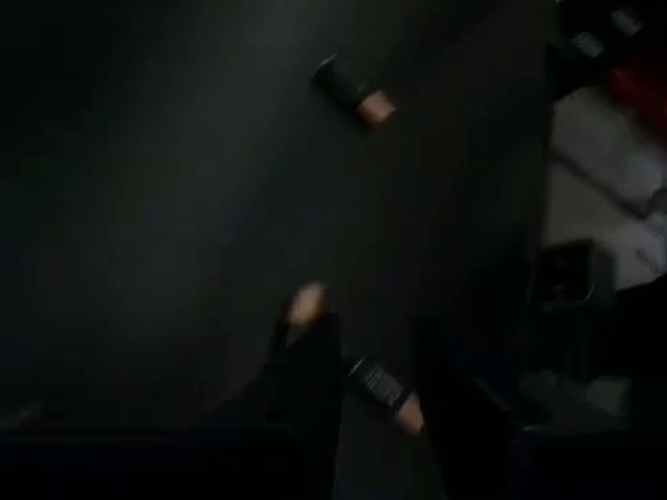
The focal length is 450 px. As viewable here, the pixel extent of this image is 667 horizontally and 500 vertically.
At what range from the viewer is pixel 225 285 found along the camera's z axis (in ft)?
0.711

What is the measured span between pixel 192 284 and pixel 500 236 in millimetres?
215

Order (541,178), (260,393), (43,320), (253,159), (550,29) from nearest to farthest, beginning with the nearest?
1. (260,393)
2. (43,320)
3. (253,159)
4. (541,178)
5. (550,29)

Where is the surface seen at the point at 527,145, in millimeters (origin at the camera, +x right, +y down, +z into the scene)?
(154, -83, 357)

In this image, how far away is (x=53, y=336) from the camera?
17.8 cm

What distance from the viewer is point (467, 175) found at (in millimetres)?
316

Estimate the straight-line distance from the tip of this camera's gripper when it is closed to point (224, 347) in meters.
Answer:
0.120

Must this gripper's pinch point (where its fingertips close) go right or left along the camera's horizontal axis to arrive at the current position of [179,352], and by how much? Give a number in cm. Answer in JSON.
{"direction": "left", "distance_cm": 7.9}

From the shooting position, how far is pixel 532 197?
345mm

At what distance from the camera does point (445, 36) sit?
0.340 meters

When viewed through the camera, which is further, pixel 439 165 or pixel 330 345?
pixel 439 165

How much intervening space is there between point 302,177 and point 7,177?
0.444 ft

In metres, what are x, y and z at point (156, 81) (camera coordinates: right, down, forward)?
(-0.088, -0.084, 0.224)

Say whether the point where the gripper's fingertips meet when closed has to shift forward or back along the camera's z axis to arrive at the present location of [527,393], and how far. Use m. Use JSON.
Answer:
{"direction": "back", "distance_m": 0.044}

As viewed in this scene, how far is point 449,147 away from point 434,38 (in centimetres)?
8.8

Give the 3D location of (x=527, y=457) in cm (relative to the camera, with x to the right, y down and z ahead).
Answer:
(2.4, 2.5, 5.4)

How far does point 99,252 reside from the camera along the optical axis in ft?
0.636

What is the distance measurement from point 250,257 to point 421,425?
13.2cm

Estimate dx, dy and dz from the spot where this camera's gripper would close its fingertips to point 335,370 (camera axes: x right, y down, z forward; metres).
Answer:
(-0.010, 0.002, -0.026)

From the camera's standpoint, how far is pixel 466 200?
31.0 centimetres

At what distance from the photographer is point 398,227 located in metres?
0.275

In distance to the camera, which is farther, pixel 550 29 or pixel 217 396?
pixel 550 29

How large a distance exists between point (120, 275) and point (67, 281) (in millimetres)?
20

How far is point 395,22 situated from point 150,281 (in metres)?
0.245

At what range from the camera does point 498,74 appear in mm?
361

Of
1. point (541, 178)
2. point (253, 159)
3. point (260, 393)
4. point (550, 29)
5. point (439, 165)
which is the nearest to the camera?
point (260, 393)

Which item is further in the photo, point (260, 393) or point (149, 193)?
point (149, 193)
